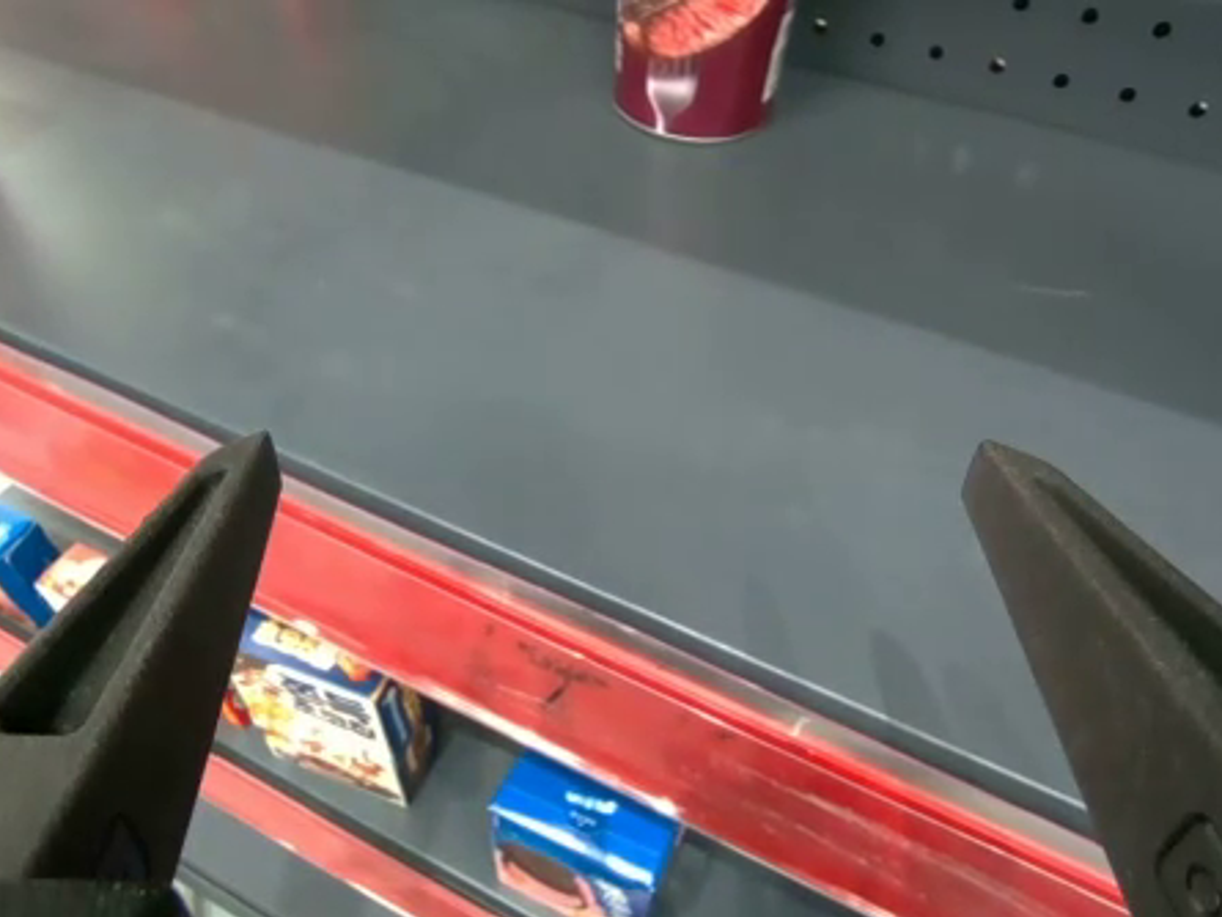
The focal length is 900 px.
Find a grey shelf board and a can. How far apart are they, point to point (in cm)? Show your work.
Grey shelf board: pixel (652, 355), depth ~ 30.6 cm
Can: pixel (698, 45), depth ~ 35.7 cm
Offset in the image plane ~ 13.4 cm
Depth offset = 35.7 - 30.6 = 5.1 cm
Total distance = sqrt(offset in the image plane**2 + depth offset**2) = sqrt(13.4**2 + 5.1**2) = 14.3 cm
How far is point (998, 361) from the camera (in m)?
0.31
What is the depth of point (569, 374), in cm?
29.9
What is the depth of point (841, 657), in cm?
23.9
